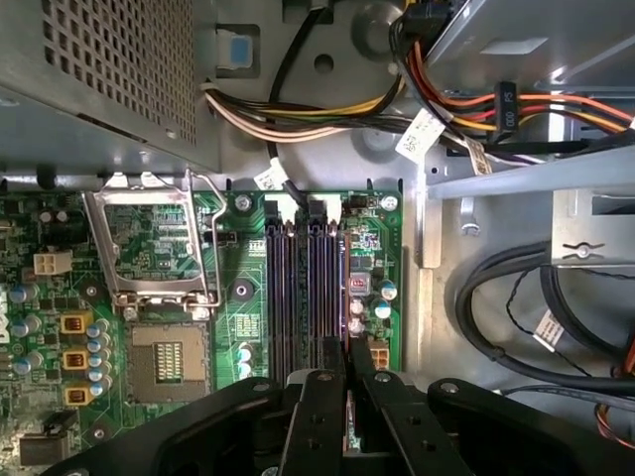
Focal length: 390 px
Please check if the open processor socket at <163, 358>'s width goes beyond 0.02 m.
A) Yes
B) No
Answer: A)
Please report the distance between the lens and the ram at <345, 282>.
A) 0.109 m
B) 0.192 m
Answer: B)
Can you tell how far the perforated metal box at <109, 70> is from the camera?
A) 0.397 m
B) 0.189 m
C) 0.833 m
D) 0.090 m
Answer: D)
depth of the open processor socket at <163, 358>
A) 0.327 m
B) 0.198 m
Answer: B)
